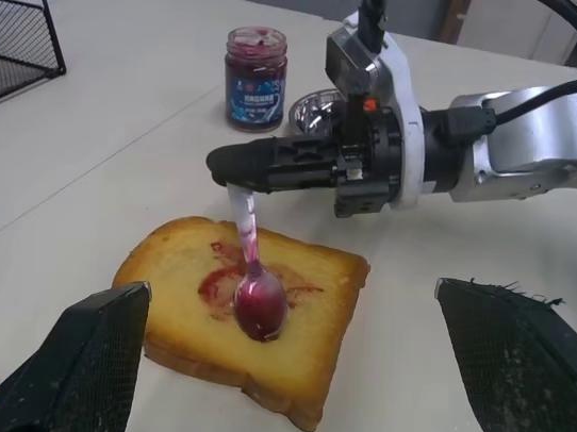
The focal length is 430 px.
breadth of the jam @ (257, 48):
5.2 centimetres
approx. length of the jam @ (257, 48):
8.9 centimetres
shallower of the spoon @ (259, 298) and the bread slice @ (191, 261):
The spoon
